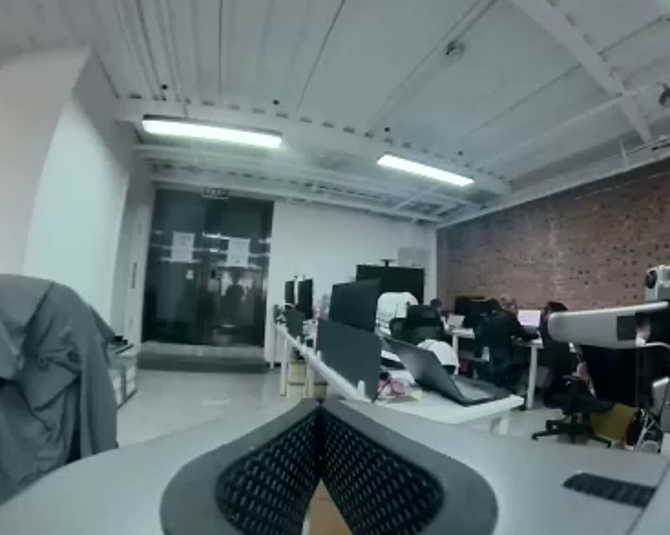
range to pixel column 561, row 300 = 296 centimeters
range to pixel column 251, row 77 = 200 centimeters
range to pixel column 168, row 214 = 392 centimeters
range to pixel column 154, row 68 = 174 centimeters
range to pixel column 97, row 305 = 215 centimeters
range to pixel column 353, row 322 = 147 centimeters
